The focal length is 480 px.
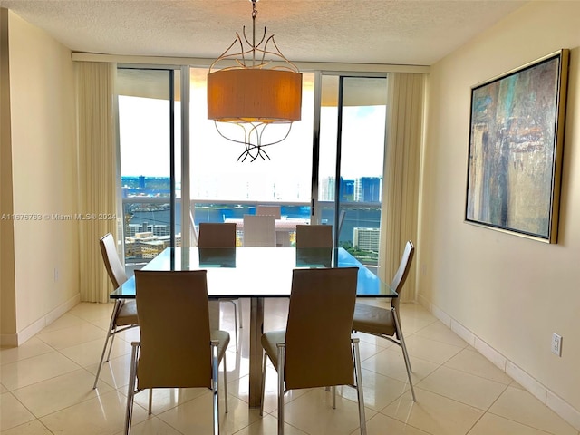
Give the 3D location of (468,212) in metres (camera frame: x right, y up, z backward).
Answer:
(1.42, 0.04, -3.79)

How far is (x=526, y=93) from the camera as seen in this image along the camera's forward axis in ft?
9.83

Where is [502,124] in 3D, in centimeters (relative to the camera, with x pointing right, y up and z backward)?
(146, 64, -328)

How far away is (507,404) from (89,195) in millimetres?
4001

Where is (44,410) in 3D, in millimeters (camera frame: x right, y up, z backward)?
(-1364, -1071, -2646)

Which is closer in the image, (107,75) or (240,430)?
(240,430)

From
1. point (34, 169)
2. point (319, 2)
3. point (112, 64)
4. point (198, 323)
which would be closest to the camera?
point (198, 323)

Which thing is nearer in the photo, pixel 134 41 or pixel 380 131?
pixel 134 41

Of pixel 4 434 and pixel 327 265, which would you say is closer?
pixel 4 434

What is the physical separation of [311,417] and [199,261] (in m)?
1.23

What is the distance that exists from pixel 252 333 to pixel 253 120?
124cm

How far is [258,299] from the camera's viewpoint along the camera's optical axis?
8.78ft

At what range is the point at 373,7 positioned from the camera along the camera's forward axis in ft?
10.3

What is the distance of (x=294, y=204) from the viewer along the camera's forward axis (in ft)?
18.5

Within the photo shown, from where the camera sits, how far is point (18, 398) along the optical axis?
109 inches

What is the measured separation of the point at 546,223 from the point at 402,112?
2.36 meters

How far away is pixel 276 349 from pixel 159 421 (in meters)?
0.79

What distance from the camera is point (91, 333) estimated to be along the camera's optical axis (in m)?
3.85

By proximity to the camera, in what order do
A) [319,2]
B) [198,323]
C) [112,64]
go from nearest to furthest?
[198,323] → [319,2] → [112,64]

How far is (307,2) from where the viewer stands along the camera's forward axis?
305 cm

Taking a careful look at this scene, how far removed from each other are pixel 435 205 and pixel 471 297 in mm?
1088

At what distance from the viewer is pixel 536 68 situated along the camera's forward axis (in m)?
2.90

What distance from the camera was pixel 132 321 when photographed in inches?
114
